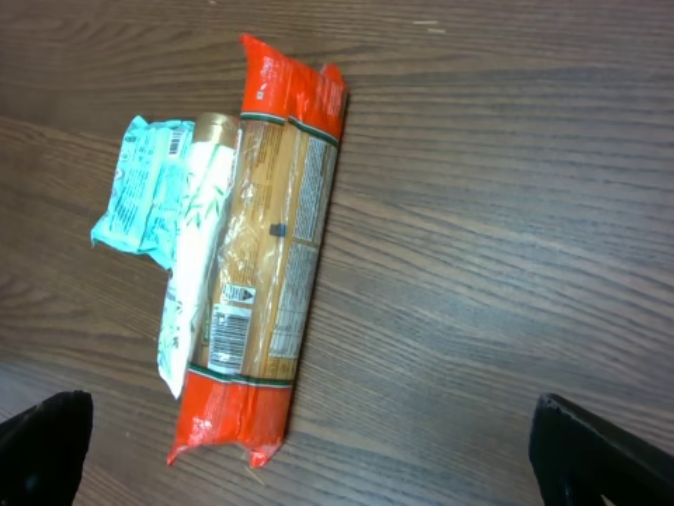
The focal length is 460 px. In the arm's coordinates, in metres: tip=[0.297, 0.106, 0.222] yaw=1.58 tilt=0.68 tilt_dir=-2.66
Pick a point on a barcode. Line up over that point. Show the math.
Barcode: at (229, 331)
Spot straight below the gripper: (425, 355)
Offset right in the picture ≈ -0.123 m
Offset up in the picture ≈ 0.016 m
Picture right, in the arm's axes = (cos(yaw), sin(yaw)) = (cos(1.58), sin(1.58)) = (-0.009, 1.000)
Picture up, in the arm's axes = (-sin(yaw), cos(yaw)) = (-1.000, -0.009)
Move = offset right × picture right + offset up × picture up = -0.123 × (-0.009, 1.000) + 0.016 × (-1.000, -0.009) = (-0.015, -0.123) m
Target = tip + move = (0.297, 0.106) + (-0.015, -0.123) = (0.282, -0.017) m
Length of the move = √((-0.015)² + (-0.123)²) = 0.124 m
Lined up already (within 0.02 m)? 0.124 ≥ 0.02, so no
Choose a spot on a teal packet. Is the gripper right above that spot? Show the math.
Teal packet: at (135, 226)
Spot straight below the gripper: (425, 355)
Offset right in the picture ≈ -0.231 m
Offset up in the picture ≈ 0.100 m
Picture right, in the arm's axes = (cos(yaw), sin(yaw)) = (cos(1.58), sin(1.58)) = (-0.009, 1.000)
Picture up, in the arm's axes = (-sin(yaw), cos(yaw)) = (-1.000, -0.009)
Move = offset right × picture right + offset up × picture up = -0.231 × (-0.009, 1.000) + 0.100 × (-1.000, -0.009) = (-0.098, -0.232) m
Target = tip + move = (0.297, 0.106) + (-0.098, -0.232) = (0.199, -0.126) m
Length of the move = √((-0.098)² + (-0.232)²) = 0.252 m
Lined up (within 0.02 m)? 0.252 ≥ 0.02, so no
